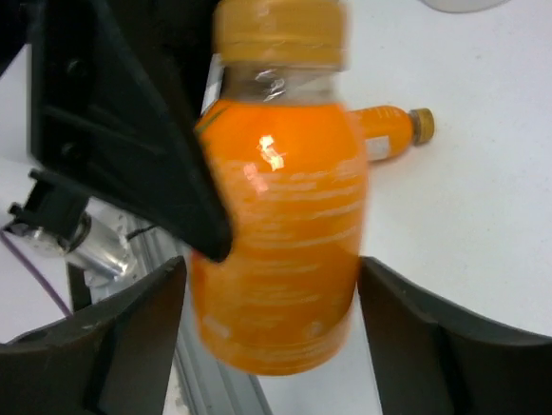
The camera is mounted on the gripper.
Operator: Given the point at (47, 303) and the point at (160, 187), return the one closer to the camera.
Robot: the point at (160, 187)
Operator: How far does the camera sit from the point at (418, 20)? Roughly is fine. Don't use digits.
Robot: five hundred ninety-four millimetres
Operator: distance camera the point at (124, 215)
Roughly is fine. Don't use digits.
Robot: five hundred eighty millimetres
